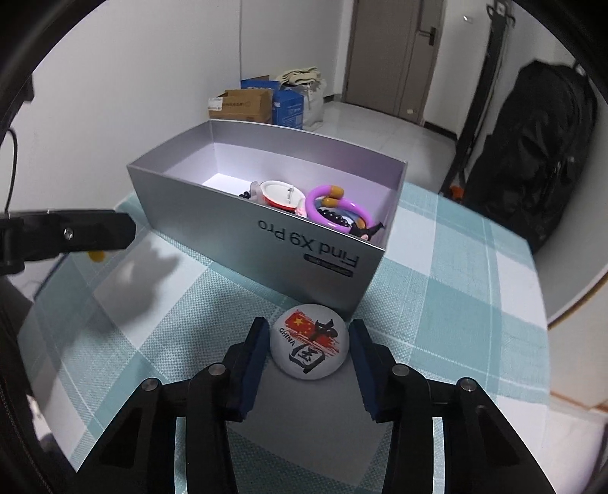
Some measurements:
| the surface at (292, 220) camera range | 0.094 m |
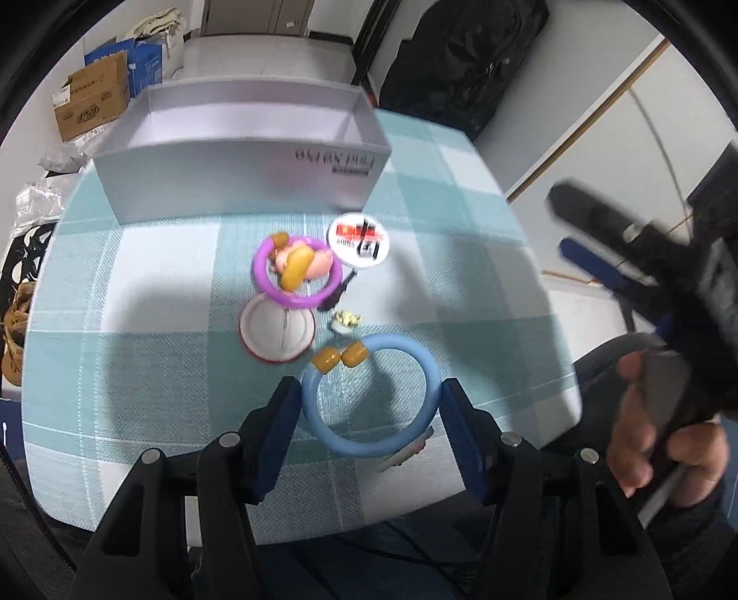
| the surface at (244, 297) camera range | 0.150 m |
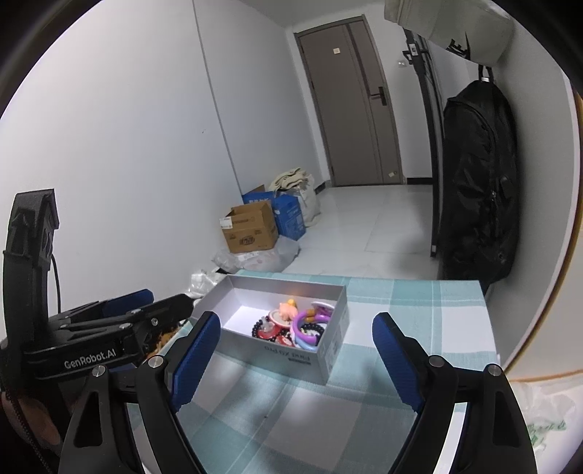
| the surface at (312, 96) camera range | 2.049 m |
